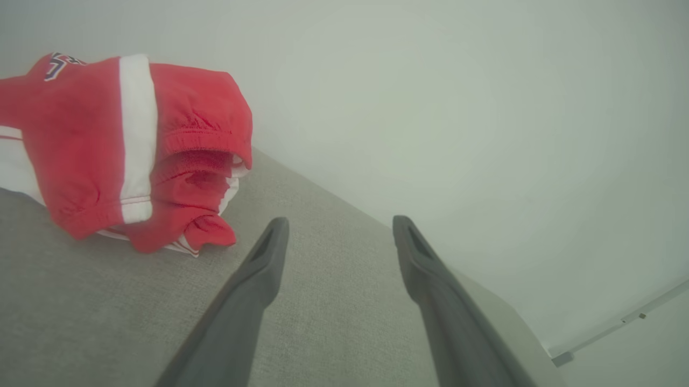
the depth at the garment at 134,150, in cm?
The depth is 16 centimeters.
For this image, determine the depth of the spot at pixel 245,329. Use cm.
7 centimeters or so.
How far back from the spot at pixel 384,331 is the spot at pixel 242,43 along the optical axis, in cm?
About 22 centimeters further away.
